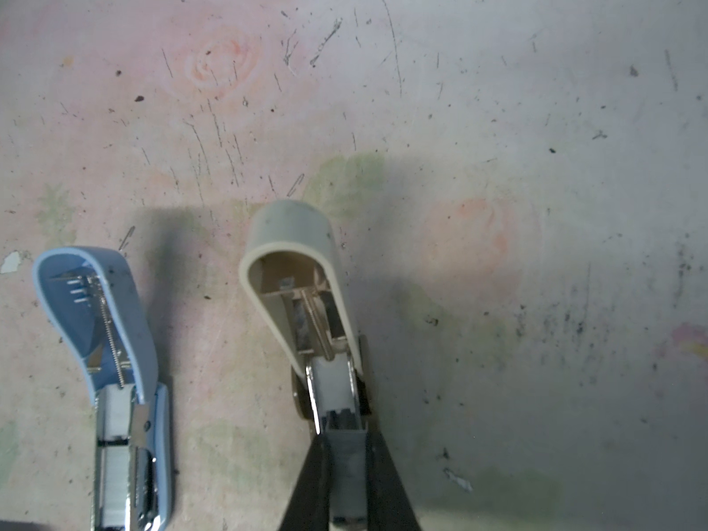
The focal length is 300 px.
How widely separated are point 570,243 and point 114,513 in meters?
0.21

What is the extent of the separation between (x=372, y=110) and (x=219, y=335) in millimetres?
120

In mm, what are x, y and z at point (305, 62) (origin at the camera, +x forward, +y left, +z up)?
(151, 24, 94)

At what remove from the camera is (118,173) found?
5.82 inches

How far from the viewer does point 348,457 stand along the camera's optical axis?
0.275 feet

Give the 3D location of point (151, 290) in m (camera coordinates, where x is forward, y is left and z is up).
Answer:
(0.136, 0.095, -0.011)

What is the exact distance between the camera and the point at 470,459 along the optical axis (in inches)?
4.54

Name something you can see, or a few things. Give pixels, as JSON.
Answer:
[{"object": "beige stapler", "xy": [302, 257]}]

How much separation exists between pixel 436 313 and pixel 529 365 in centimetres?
4.0

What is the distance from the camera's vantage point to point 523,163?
13.5cm

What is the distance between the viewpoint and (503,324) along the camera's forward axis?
0.12m

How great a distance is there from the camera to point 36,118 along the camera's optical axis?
15.7 centimetres

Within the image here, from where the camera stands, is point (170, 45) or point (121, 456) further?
point (170, 45)

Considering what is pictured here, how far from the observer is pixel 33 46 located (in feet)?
0.54

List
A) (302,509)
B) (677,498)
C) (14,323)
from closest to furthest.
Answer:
(302,509) → (677,498) → (14,323)

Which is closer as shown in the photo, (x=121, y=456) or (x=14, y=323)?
(x=121, y=456)

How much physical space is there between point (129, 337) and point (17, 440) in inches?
3.52

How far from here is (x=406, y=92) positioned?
0.14 meters
